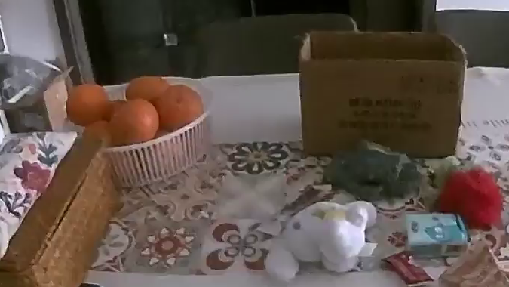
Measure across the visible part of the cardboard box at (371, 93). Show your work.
Actual size ≈ 23.0 cm
Opposite edges: (300, 92), (461, 95)
Apparent size = √((461 - 300)² + (95 - 92)²) = 161 px
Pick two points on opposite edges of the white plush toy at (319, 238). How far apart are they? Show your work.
Actual size ≈ 10.6 cm
Opposite edges: (270, 247), (365, 231)
Apparent size = √((365 - 270)² + (247 - 231)²) = 96 px
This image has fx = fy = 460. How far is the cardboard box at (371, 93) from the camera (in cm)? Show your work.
Depth = focal length × actual size / apparent size = 460 × 23.0 / 161 = 65.7 cm
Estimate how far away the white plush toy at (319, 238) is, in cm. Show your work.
Depth = focal length × actual size / apparent size = 460 × 10.6 / 96 = 50.8 cm
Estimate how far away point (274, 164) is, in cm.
70.0
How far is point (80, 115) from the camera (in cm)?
69.3
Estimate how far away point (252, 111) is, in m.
0.86
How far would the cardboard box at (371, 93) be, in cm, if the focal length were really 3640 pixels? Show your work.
Depth = focal length × actual size / apparent size = 3640 × 23.0 / 161 = 520.0 cm
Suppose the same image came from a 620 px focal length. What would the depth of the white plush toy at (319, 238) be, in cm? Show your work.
Depth = focal length × actual size / apparent size = 620 × 10.6 / 96 = 68.5 cm
